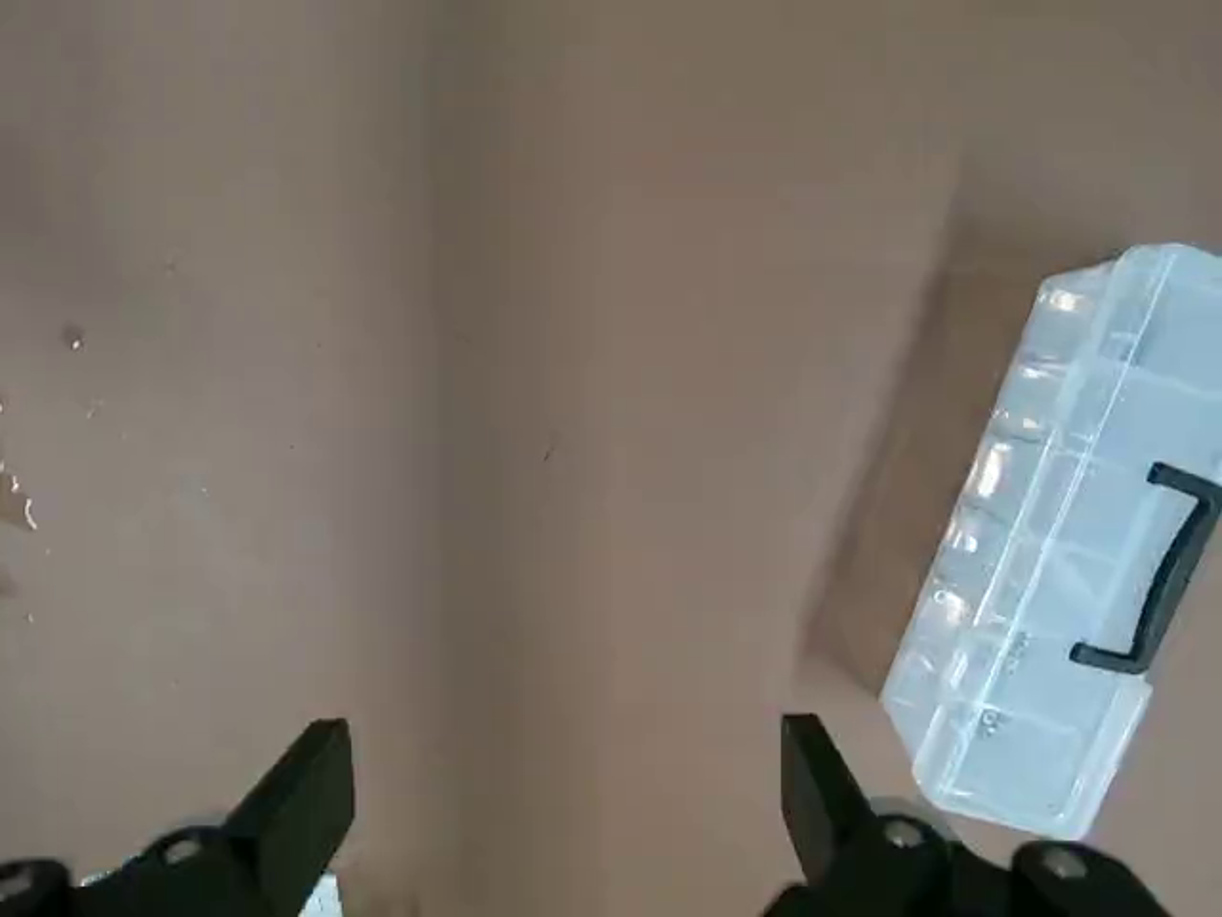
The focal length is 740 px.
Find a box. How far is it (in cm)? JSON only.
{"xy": [1062, 640], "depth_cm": 46.5}
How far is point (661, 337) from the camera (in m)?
0.535
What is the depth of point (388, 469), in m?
0.560
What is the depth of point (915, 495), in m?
0.547
